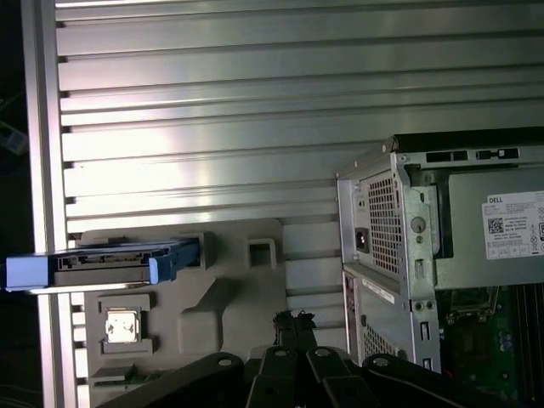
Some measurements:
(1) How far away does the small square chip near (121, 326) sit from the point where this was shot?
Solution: I'd estimate 34.5 cm.
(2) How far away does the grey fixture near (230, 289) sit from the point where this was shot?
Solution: Depth: 36.3 cm.
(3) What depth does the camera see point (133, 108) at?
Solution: Somewhere near 37.0 cm.
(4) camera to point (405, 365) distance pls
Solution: 10.6 cm or so.
